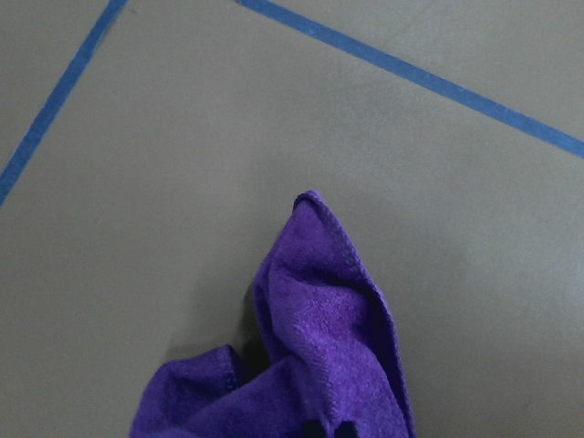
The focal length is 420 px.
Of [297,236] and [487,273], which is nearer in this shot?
[297,236]

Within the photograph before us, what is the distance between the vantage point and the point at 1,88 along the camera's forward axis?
9.31 inches

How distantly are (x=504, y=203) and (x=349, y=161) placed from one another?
0.091 meters

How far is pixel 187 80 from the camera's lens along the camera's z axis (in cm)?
24.2

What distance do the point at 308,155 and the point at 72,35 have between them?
6.06 inches

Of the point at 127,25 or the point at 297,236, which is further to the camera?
the point at 127,25

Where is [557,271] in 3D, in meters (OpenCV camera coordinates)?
(0.148, 0.030, 0.235)

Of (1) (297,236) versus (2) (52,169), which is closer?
(1) (297,236)

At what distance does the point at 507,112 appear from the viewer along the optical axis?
0.815ft

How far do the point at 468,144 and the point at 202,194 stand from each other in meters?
0.155

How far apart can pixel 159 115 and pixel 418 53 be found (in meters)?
0.156

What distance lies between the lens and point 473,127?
0.807ft

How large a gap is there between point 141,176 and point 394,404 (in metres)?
0.170

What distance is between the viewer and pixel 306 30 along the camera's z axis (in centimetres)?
25.0

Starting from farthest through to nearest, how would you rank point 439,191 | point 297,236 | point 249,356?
point 439,191 → point 249,356 → point 297,236

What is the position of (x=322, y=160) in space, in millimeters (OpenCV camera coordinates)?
(17, -32, 238)

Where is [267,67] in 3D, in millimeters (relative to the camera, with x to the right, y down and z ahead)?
(-15, -88, 246)

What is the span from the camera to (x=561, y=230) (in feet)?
0.783

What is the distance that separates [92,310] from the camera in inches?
8.64

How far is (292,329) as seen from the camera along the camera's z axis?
0.172 m

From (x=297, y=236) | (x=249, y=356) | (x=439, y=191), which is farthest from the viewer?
(x=439, y=191)

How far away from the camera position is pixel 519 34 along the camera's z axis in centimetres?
25.8

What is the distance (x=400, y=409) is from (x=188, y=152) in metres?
0.168
